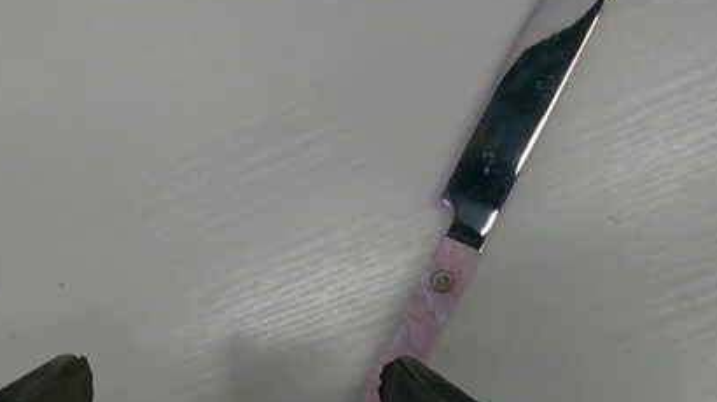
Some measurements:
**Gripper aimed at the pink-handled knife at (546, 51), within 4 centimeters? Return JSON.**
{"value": false}

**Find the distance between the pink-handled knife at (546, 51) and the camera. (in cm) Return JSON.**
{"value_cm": 19.1}

